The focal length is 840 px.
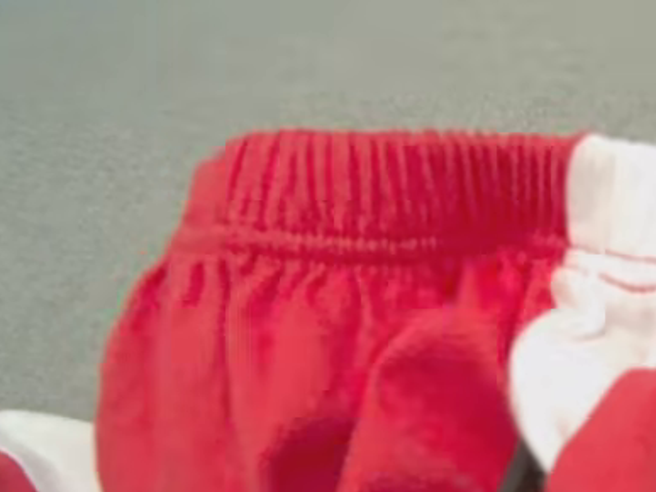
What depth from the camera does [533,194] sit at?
116 millimetres

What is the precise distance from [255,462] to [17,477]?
0.334 ft

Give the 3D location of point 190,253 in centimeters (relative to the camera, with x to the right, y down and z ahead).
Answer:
(-2.1, 0.2, 14.8)

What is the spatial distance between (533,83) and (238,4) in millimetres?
174

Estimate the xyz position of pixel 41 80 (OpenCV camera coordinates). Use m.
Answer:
(-0.118, -0.068, 0.414)

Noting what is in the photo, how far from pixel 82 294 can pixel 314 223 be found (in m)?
0.17

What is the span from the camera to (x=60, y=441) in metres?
0.21

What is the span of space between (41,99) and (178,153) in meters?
0.10

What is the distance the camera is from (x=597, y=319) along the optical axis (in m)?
0.10

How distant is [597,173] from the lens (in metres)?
0.11

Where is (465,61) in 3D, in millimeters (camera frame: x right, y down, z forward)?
(48, -64, 300)

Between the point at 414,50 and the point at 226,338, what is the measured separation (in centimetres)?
20.6

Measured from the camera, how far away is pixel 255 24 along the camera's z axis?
0.38 m

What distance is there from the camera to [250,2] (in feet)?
1.32

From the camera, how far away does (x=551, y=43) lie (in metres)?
0.29

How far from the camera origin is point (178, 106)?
348mm

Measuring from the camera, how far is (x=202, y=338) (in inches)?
5.52
